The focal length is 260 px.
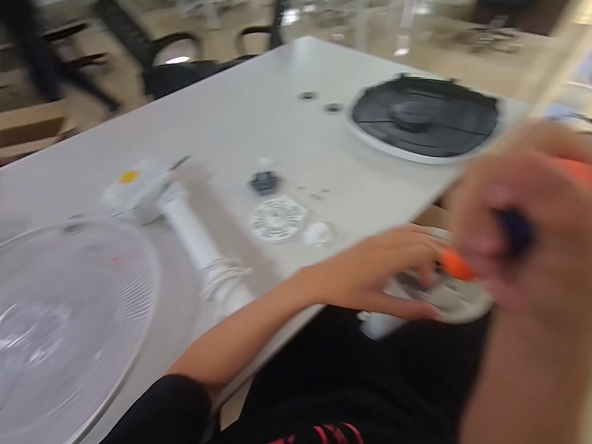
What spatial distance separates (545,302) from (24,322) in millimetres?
675

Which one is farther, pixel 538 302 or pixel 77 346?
pixel 77 346

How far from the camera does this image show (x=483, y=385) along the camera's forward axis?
0.754 feet

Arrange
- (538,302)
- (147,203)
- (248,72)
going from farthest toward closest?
(248,72), (147,203), (538,302)

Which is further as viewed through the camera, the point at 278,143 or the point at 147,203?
the point at 278,143

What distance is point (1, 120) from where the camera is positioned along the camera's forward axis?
4.793 ft

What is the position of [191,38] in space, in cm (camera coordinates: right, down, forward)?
(-87.6, -153.2, 214.7)

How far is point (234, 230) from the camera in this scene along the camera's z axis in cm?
82.1

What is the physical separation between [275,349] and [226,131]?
581 millimetres

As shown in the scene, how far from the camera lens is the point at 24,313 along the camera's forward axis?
44.2 centimetres

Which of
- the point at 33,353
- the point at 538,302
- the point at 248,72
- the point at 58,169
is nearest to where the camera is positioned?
the point at 538,302

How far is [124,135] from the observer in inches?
42.20

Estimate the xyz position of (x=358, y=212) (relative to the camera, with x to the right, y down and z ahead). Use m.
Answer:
(0.146, -0.021, 0.601)

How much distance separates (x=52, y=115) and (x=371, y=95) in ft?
6.84

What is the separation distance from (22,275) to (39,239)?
0.08 m

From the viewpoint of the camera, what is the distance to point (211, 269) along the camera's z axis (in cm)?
44.7

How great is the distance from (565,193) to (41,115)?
97.38 inches

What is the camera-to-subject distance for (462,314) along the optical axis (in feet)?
0.86

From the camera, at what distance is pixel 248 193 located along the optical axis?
0.82 metres

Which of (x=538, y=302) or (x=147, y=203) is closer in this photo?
(x=538, y=302)

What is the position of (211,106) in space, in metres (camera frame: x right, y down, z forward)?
(-0.380, -0.516, 1.150)

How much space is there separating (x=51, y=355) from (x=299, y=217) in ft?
1.66

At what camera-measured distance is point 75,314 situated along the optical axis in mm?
467
